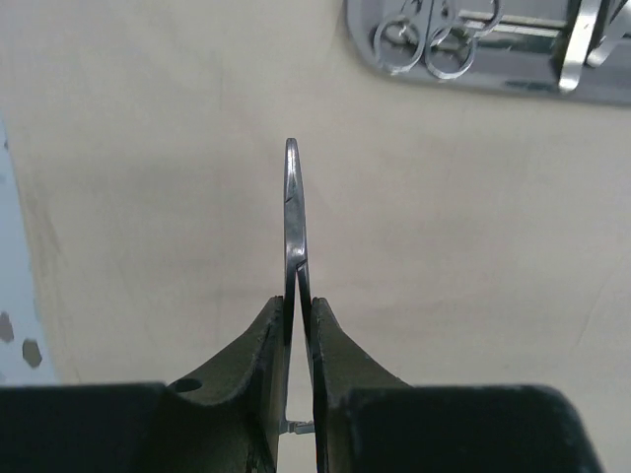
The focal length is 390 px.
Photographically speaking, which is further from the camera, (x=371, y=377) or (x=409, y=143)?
(x=409, y=143)

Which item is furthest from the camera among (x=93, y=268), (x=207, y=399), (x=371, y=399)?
(x=93, y=268)

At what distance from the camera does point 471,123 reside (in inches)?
8.53

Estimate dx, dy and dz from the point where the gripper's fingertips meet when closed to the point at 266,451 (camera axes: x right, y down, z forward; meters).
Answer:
(-0.004, 0.022, -0.064)

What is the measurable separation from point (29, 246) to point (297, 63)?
195mm

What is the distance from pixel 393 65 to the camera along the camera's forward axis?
20.8cm

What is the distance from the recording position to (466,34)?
0.674 ft

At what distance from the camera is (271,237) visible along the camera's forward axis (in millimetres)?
230

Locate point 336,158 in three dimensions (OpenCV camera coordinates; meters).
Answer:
(0.008, -0.047, 0.220)

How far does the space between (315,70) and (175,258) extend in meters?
0.137

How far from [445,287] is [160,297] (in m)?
0.177

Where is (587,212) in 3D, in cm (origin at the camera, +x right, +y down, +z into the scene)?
(15.9, -1.6, 22.7)

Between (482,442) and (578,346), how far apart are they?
268 mm

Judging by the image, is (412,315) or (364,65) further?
(412,315)

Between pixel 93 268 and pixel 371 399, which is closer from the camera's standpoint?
pixel 371 399

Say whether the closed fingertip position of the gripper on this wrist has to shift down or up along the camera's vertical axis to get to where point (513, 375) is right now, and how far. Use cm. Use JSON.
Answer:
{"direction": "down", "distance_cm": 6.5}

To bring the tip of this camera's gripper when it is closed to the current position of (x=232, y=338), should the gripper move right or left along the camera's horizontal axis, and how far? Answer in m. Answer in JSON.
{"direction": "left", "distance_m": 0.049}

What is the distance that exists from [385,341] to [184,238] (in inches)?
5.51

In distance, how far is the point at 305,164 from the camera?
221 mm

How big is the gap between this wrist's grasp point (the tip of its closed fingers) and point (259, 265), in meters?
0.091

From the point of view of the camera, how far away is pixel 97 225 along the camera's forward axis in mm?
228

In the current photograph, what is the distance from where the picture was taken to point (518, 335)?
24.3 cm

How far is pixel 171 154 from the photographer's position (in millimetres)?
220

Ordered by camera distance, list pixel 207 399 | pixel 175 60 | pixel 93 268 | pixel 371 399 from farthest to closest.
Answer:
1. pixel 93 268
2. pixel 175 60
3. pixel 207 399
4. pixel 371 399

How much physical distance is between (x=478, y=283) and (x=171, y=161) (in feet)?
0.649

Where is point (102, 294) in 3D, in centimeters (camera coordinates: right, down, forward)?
(-13.8, 3.4, 23.9)

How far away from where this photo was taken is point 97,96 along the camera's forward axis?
0.213 meters
